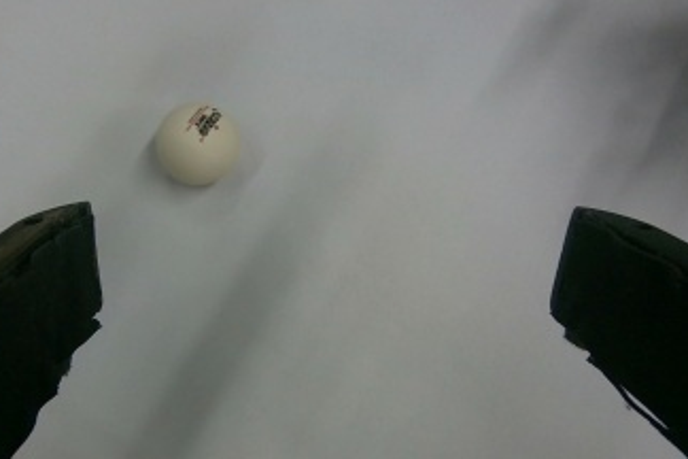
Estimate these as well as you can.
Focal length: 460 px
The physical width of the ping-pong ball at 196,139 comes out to 1.5 in.
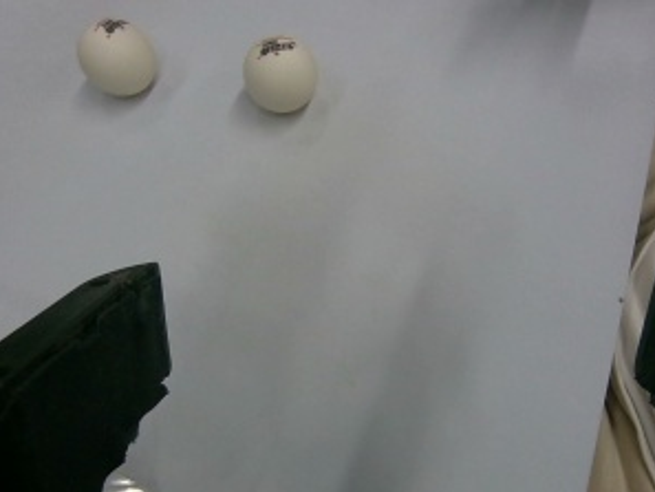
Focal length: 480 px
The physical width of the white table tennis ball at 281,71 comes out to 1.5 in.
